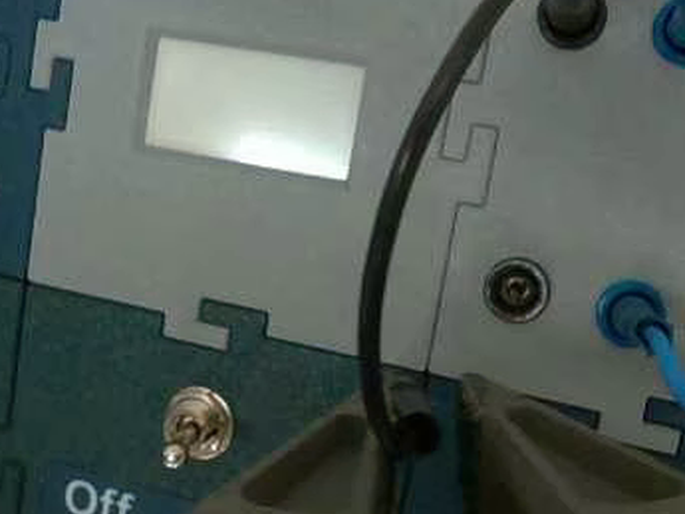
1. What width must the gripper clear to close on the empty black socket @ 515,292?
0.013 m
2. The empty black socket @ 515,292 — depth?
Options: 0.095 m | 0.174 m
0.174 m
